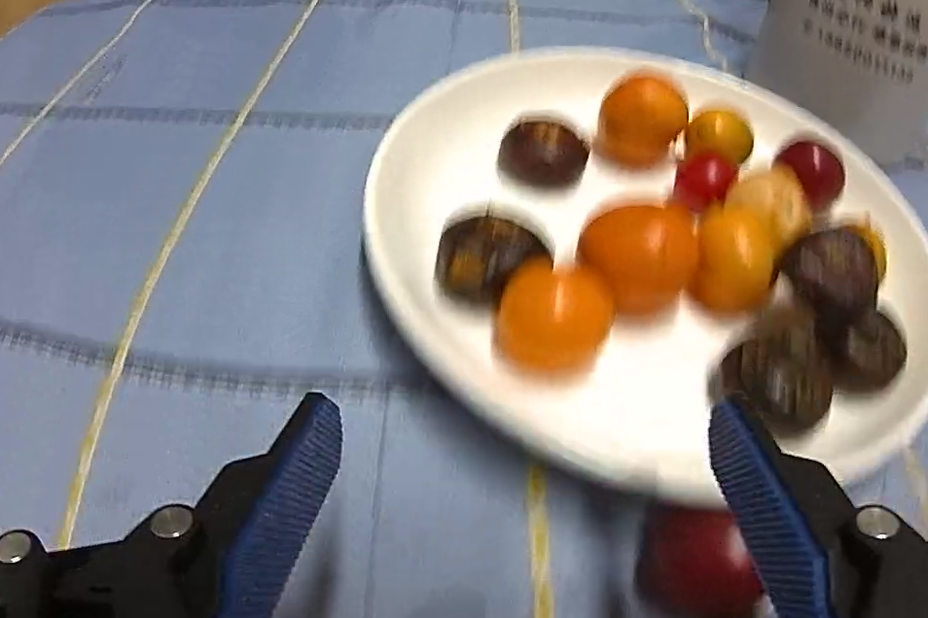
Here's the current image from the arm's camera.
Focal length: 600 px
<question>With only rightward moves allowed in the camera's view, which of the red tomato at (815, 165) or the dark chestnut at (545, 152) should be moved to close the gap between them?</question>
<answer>the dark chestnut</answer>
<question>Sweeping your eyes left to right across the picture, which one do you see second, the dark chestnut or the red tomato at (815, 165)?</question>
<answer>the red tomato</answer>
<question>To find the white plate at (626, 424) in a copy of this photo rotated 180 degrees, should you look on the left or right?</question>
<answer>left</answer>
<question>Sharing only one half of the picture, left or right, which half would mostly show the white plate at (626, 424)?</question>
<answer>right</answer>
